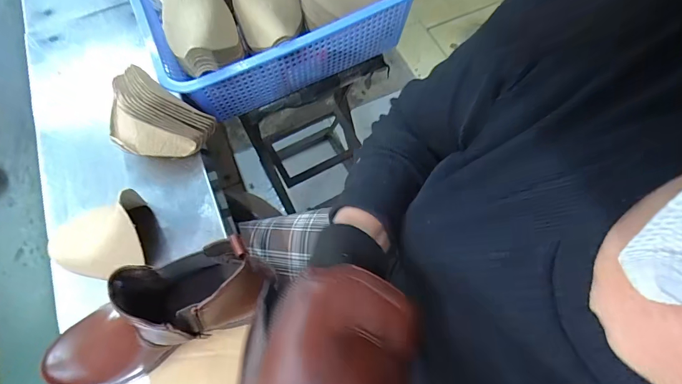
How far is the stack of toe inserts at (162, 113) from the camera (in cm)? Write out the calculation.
Endpoints: (112, 80), (205, 143)
True size ~ 15.8 cm
Size in the image = sqrt((205 - 112)**2 + (143 - 80)**2) = 112 px
Focal length ~ 370 px
Depth = focal length * true size / size in the image = 370 * 15.8 / 112 = 52.2 cm
